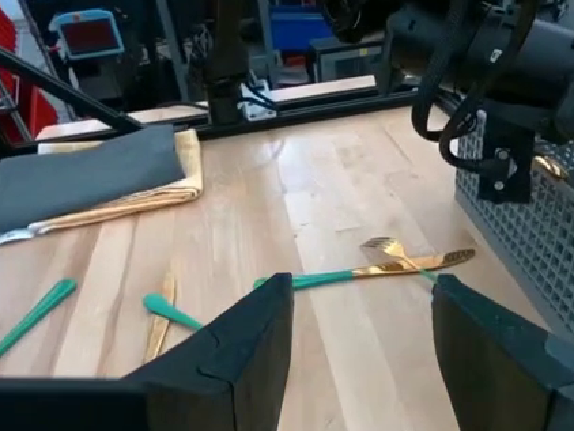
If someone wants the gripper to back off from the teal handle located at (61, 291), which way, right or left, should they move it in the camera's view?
right
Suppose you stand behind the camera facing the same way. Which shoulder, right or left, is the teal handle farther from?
right
